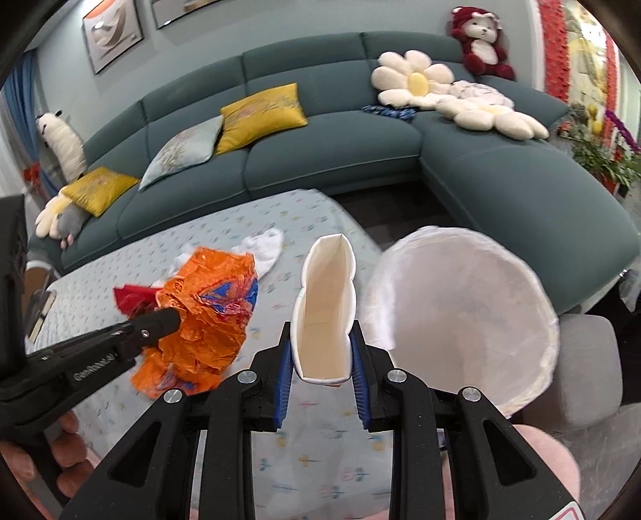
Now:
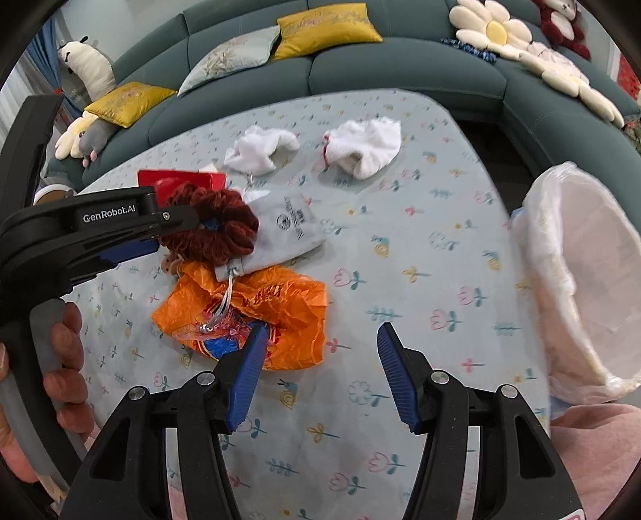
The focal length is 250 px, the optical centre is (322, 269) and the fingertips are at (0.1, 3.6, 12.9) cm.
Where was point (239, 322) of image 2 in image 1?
[178, 382]
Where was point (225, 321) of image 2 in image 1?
[171, 382]
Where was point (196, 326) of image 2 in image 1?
[155, 386]
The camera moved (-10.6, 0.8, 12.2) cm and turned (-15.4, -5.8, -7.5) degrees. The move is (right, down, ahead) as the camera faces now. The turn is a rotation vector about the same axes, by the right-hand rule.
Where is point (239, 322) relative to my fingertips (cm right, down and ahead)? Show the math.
In image 1: (178, 382)
Lens distortion: too large to triangulate
Depth: about 17.8 cm
Right of the camera: about -6.3 cm
Down from the camera: about 4.0 cm
From the fingertips = (right, down, depth) - fingertips = (-6.3, 4.0, 17.8) - (0.1, 3.6, 12.9) = (-6.4, 0.4, 4.9) cm
Would the fingertips close on that exact spot? no
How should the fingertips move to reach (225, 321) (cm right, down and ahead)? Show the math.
In image 1: (171, 382)
Lens distortion: too large to triangulate
Depth: about 17.9 cm
Right of the camera: about -7.4 cm
Down from the camera: about 4.0 cm
From the fingertips = (right, down, depth) - fingertips = (-7.4, 4.0, 17.9) - (0.1, 3.6, 12.9) = (-7.5, 0.4, 5.0) cm
Would the fingertips close on that exact spot? no
